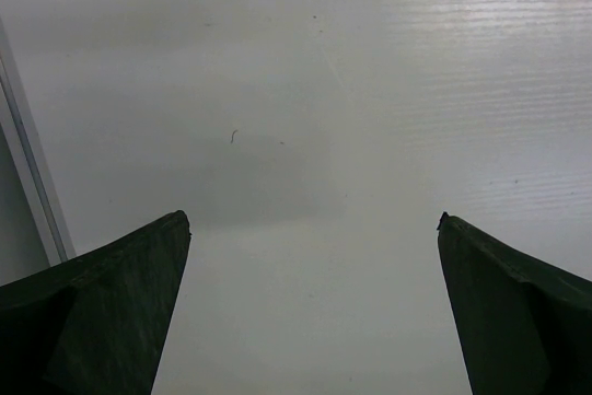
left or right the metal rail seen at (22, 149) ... left
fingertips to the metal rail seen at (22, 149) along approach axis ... 12.0 cm
